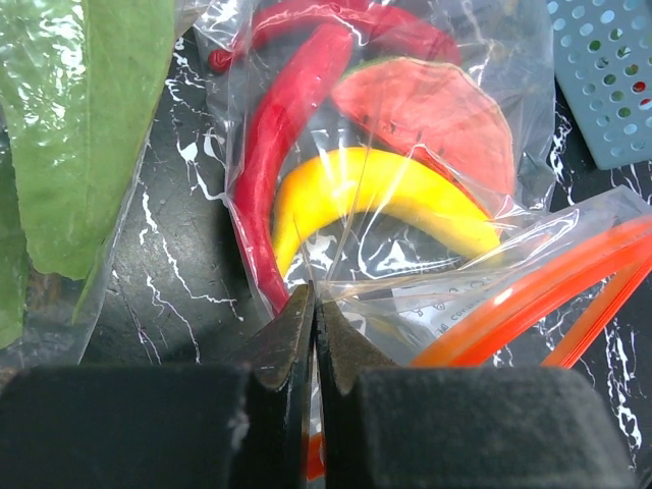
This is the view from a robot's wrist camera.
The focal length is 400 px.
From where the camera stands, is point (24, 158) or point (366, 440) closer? Point (366, 440).
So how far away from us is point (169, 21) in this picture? 13.0 cm.
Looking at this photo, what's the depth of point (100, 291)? 16.5 cm.
